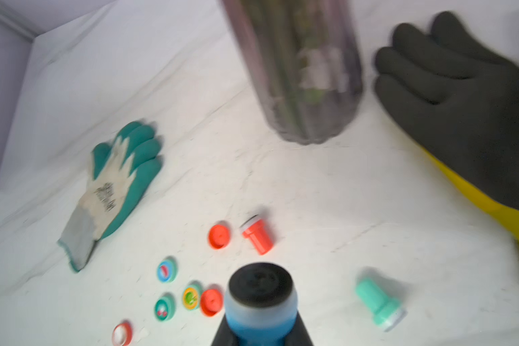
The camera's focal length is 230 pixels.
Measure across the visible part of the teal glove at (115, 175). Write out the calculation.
Real size ≈ 23.0 cm
Edges: (65, 250), (149, 125)
Size in pixels = √((149 − 65)² + (250 − 125)²) = 151 px
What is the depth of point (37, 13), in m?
0.540
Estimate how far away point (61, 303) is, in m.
0.354
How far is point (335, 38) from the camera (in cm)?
14.4
